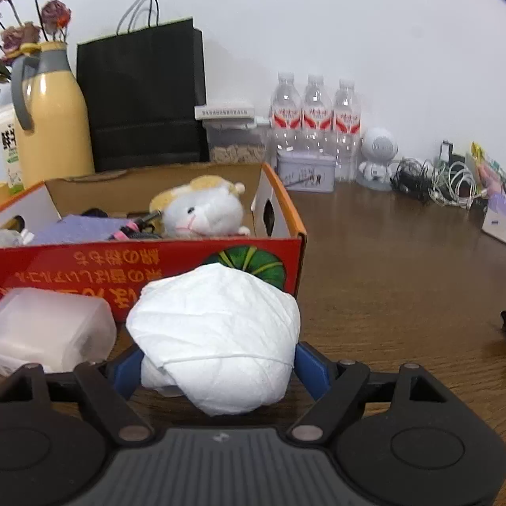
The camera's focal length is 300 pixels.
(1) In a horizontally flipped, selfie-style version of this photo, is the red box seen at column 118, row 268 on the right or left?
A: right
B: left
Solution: A
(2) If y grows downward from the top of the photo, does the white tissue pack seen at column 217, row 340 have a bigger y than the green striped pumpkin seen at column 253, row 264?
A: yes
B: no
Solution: A
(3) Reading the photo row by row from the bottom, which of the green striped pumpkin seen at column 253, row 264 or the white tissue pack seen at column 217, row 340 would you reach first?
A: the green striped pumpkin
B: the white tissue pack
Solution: B
